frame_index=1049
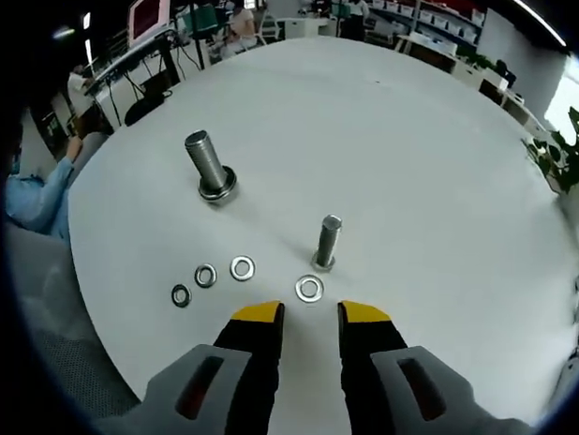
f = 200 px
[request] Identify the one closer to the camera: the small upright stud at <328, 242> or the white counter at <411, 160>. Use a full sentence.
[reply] Out of the small upright stud at <328, 242> and the white counter at <411, 160>, closest to the camera is the small upright stud.
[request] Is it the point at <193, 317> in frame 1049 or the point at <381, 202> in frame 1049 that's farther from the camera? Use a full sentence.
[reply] Comparing how far the point at <193, 317> in frame 1049 and the point at <381, 202> in frame 1049 are from the camera, the farther is the point at <381, 202> in frame 1049.
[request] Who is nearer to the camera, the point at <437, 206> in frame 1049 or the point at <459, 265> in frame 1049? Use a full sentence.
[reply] Between the point at <437, 206> in frame 1049 and the point at <459, 265> in frame 1049, the one more in the foreground is the point at <459, 265> in frame 1049.
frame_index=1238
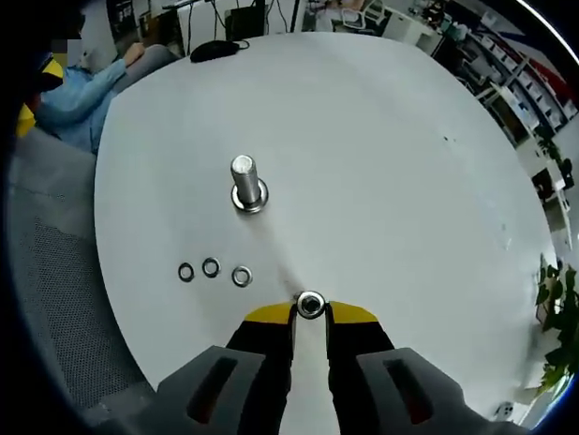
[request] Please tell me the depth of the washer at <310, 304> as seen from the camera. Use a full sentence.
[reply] The washer at <310, 304> has a depth from the camera of 11.5 centimetres.
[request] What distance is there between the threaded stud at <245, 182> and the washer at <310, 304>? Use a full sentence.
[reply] Measured point to point, the threaded stud at <245, 182> and the washer at <310, 304> are 10.0 centimetres apart.
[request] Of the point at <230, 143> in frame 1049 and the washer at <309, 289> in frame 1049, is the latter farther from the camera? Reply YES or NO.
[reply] NO.
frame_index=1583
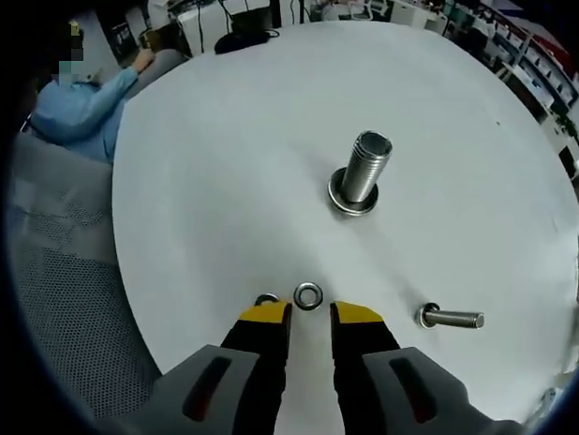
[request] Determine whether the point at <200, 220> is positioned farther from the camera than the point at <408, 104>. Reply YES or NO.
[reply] NO.
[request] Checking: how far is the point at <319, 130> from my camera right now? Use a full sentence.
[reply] Relative to the camera, the point at <319, 130> sits at a depth of 17.5 centimetres.
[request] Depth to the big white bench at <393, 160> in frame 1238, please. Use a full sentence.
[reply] Measured from the camera, the big white bench at <393, 160> in frame 1238 is 23.5 centimetres away.
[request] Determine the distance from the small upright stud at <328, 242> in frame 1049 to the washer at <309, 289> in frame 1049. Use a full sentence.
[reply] distance from the small upright stud at <328, 242> in frame 1049 to the washer at <309, 289> in frame 1049 is roughly 4.9 centimetres
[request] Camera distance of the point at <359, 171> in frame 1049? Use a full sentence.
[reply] The image puts the point at <359, 171> in frame 1049 at a depth of 18.0 centimetres.
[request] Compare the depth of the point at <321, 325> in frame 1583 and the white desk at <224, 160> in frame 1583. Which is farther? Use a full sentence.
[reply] Of the point at <321, 325> in frame 1583 and the white desk at <224, 160> in frame 1583, the more distant from the viewpoint is the white desk at <224, 160> in frame 1583.
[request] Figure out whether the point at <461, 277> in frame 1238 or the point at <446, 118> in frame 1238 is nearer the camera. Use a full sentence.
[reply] The nearer to the camera, of the point at <446, 118> in frame 1238 and the point at <461, 277> in frame 1238, is the point at <461, 277> in frame 1238.
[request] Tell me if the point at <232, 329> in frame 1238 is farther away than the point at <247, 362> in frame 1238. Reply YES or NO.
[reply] YES.
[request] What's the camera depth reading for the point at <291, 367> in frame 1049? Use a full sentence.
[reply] In camera coordinates, the point at <291, 367> in frame 1049 has a depth of 10.4 centimetres.
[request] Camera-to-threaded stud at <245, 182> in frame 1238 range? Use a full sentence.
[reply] Measured from the camera, the threaded stud at <245, 182> in frame 1238 is 15.0 centimetres away.
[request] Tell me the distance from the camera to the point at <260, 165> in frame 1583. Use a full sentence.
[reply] Seen from the camera, the point at <260, 165> in frame 1583 lies at a depth of 16.5 centimetres.
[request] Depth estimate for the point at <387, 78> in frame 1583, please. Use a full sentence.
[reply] The z-distance from the camera to the point at <387, 78> in frame 1583 is 21.0 centimetres.
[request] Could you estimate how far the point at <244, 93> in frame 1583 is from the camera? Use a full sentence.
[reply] Along the camera's viewing axis, the point at <244, 93> in frame 1583 is 20.8 centimetres out.
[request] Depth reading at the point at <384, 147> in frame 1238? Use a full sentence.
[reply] In camera coordinates, the point at <384, 147> in frame 1238 has a depth of 24.2 centimetres.
